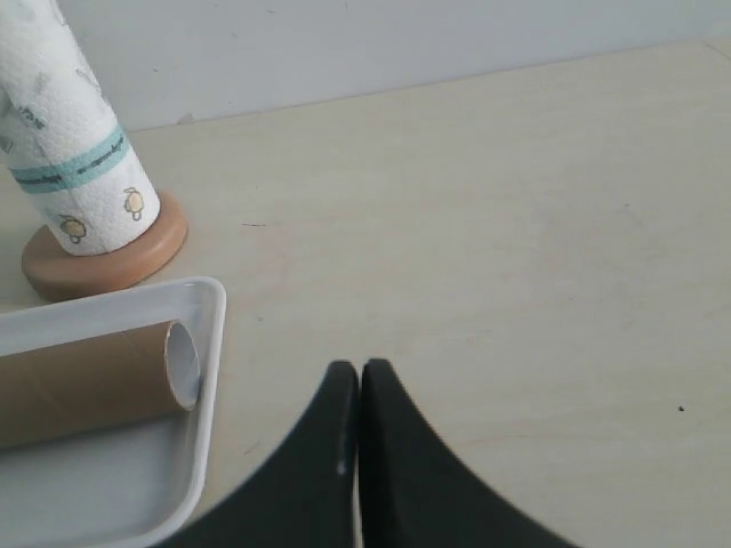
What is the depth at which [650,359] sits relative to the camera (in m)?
0.312

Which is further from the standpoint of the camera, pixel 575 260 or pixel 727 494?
pixel 575 260

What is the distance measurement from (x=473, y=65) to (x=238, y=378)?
1.515ft

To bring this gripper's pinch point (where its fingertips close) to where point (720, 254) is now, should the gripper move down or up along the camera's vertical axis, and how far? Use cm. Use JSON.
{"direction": "up", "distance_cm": 3.0}

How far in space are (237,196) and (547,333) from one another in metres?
0.308

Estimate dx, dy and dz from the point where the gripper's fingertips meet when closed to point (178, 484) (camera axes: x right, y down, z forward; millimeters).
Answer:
(-94, 86, 168)

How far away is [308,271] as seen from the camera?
0.419 m

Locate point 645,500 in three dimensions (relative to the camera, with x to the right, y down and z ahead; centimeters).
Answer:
(12.6, 11.1, 25.4)

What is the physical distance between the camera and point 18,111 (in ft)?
1.184

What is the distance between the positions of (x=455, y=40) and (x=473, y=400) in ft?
1.470

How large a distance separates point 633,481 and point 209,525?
25.6 cm

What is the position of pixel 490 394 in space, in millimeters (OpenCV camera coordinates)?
(69, 78, 310)

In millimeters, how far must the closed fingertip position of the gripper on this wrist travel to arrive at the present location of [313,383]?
221

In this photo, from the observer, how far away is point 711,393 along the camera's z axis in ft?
0.952

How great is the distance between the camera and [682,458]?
26.6 centimetres

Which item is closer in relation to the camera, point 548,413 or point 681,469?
point 681,469

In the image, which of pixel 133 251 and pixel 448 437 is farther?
pixel 133 251

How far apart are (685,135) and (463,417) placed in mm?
345

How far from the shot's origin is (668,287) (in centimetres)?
35.1

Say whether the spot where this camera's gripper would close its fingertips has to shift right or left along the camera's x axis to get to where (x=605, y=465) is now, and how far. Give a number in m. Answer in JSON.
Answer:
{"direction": "right", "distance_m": 0.115}

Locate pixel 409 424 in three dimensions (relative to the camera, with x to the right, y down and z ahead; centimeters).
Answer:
(0.7, 2.7, 8.9)

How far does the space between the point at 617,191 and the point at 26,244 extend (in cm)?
47.8

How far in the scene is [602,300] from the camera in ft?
1.152

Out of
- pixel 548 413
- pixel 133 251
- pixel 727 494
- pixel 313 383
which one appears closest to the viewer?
pixel 727 494

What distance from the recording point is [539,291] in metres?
0.365

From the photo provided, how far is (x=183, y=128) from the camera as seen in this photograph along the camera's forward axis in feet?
2.169

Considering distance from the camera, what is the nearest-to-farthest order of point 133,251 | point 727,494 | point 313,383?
1. point 727,494
2. point 313,383
3. point 133,251
